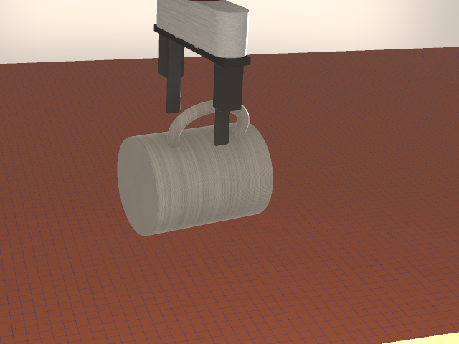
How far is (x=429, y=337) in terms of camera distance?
3.505 ft

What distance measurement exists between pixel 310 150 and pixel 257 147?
308.8 cm

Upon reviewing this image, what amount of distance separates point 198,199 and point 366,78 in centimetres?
437.2

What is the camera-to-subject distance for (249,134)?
2.314 feet

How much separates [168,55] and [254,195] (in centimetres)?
13.6

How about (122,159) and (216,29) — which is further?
(122,159)

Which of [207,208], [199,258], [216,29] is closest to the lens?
[216,29]

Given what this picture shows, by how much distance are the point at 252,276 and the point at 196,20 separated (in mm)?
2097

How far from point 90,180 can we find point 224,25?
9.183ft

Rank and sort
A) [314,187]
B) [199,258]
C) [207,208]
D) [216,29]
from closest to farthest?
1. [216,29]
2. [207,208]
3. [199,258]
4. [314,187]

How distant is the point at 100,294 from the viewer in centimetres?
254.4

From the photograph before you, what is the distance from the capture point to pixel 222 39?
0.61 meters

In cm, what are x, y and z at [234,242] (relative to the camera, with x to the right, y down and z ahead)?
(1.8, 23.9, 290.0)

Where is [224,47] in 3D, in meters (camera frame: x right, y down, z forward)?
(-0.003, -0.090, 0.616)

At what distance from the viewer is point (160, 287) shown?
2.60m

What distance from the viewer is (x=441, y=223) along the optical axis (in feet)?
10.23

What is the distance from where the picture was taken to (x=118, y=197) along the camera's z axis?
3.21 metres

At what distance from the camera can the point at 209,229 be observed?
2985mm

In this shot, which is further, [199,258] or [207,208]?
[199,258]

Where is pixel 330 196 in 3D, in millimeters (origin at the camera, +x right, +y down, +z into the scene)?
(389, 95, 3301)

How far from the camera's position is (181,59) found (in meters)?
0.71

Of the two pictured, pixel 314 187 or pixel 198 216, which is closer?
pixel 198 216

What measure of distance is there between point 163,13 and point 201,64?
14.490 ft
